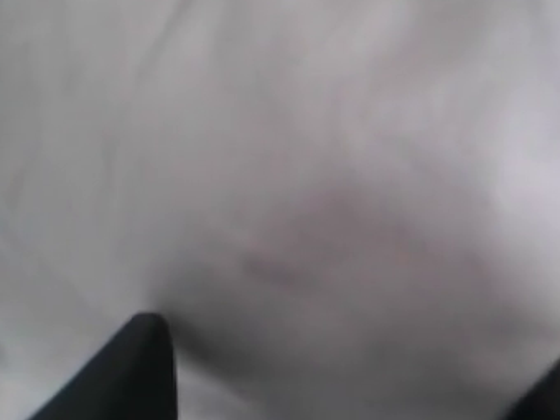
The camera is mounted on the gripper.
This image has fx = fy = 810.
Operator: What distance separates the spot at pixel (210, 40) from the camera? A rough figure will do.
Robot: 14 cm or so.
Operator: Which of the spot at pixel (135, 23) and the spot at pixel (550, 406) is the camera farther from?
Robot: That would be the spot at pixel (135, 23).
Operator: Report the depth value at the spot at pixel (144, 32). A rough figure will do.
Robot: About 14 cm.
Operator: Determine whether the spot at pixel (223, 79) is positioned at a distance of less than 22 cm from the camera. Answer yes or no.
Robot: yes
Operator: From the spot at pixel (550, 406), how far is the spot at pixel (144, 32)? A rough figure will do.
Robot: Around 9 cm, point to point.
